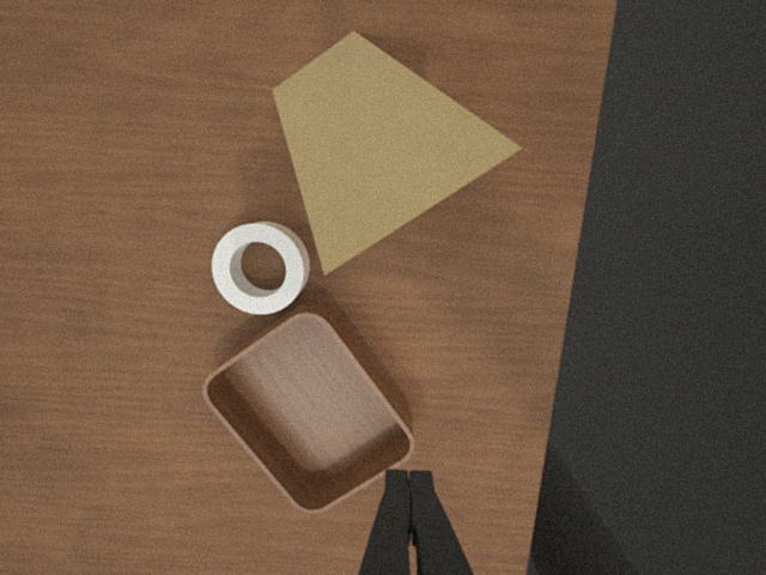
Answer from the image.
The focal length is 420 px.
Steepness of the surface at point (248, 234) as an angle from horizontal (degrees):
0
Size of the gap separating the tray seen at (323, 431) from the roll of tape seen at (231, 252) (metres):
0.006
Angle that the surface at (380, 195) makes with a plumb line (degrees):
31
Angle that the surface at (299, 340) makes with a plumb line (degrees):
90
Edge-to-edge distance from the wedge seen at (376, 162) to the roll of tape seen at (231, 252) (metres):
0.034
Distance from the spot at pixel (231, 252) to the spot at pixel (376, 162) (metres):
0.137
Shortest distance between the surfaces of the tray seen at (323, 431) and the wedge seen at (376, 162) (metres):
0.050
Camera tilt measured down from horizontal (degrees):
77
